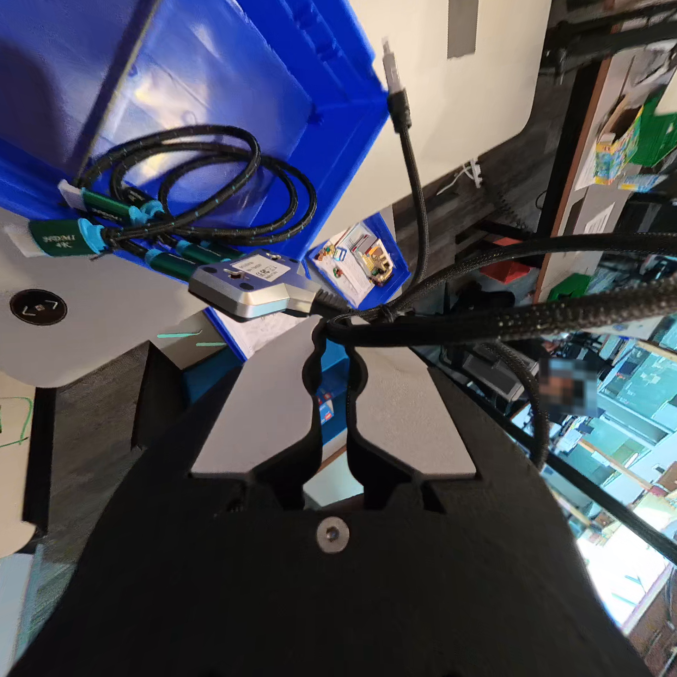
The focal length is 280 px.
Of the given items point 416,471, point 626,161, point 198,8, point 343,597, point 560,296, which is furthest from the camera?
point 560,296

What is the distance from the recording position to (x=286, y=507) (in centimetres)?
34.3

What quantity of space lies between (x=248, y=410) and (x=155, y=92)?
28.3 cm

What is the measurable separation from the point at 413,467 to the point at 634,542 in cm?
675.6

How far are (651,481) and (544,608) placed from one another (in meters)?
7.219

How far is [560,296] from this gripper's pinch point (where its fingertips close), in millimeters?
2280

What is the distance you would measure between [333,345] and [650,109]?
6.283ft

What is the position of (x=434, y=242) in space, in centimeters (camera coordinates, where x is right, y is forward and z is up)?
(71.7, 211.2, 71.2)

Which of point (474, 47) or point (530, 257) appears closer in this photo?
point (474, 47)

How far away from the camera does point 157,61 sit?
0.215 metres

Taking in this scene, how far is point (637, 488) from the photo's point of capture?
4718mm

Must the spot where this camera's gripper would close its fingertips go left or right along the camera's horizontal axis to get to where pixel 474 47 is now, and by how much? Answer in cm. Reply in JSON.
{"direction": "right", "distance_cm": 16.8}

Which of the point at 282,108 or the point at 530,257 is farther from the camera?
the point at 530,257

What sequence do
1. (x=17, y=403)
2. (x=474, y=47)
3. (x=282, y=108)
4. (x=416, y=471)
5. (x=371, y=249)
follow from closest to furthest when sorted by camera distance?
(x=416, y=471) → (x=282, y=108) → (x=474, y=47) → (x=17, y=403) → (x=371, y=249)

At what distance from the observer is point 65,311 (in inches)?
10.36

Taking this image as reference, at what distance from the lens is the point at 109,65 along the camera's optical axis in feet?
0.672

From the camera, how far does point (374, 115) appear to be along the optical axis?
0.772ft

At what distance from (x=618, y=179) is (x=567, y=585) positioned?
7.676 feet

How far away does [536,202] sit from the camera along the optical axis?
2.533 meters

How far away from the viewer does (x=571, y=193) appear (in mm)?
1392

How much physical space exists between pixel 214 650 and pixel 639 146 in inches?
89.46

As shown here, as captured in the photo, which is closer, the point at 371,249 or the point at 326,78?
the point at 326,78

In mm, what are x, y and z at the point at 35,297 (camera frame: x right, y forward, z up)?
(-264, 247, 35)

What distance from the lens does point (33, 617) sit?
1.587 m

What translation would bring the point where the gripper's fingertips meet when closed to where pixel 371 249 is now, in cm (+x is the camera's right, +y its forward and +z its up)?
(9.3, 64.4, 24.0)

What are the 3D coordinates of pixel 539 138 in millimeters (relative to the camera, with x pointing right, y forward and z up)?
(1517, 2145, 1509)

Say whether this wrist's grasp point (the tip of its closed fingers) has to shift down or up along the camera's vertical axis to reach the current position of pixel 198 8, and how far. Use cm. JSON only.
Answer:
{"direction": "up", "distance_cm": 23.8}
